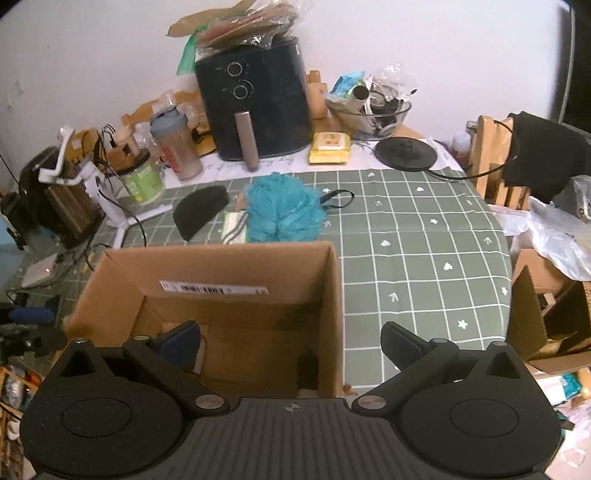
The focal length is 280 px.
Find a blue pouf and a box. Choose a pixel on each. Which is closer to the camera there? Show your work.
Blue pouf: pixel (283, 214), depth ≈ 39.7 cm
Box: pixel (334, 295), depth ≈ 19.7 cm
Compare the depths: 19.7 < 39.7
Closer to the camera: box
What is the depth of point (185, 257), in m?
0.261
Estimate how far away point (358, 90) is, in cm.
45.9
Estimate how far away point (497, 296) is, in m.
0.331
